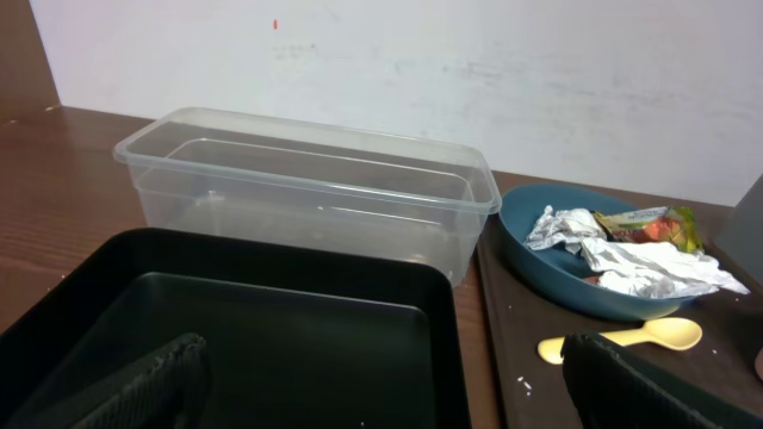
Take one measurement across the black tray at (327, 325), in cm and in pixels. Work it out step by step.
Actual size ≈ 27.0 cm
Opposite edges: (13, 326), (456, 331)
Size in the image = sqrt((456 - 13)^2 + (331 - 326)^2) = 443 px
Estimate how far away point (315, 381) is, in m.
0.26
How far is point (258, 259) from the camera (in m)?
0.32
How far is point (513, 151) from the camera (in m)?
0.61
